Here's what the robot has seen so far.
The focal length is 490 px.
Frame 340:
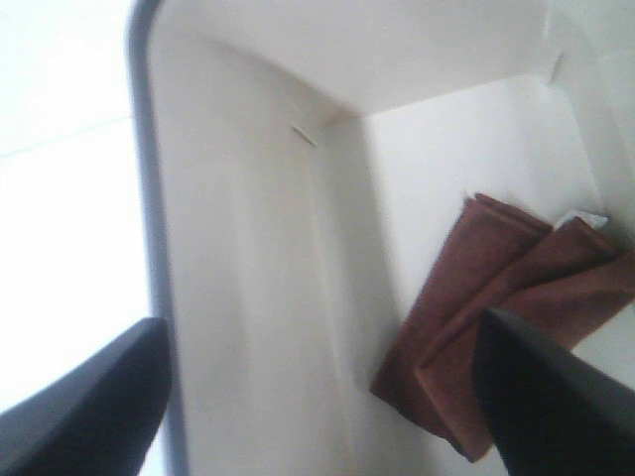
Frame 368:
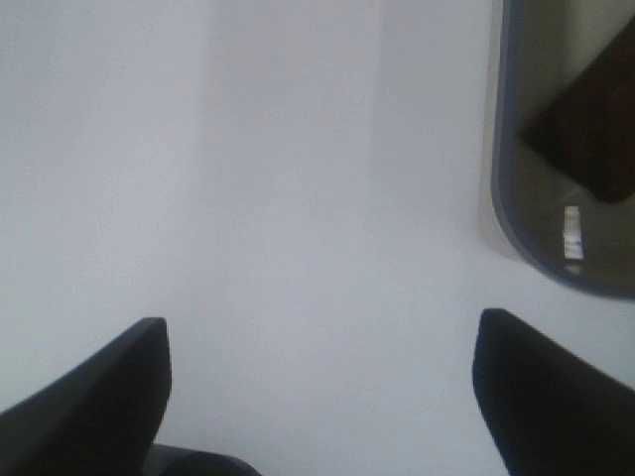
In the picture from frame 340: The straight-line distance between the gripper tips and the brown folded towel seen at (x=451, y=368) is 26.4 cm.
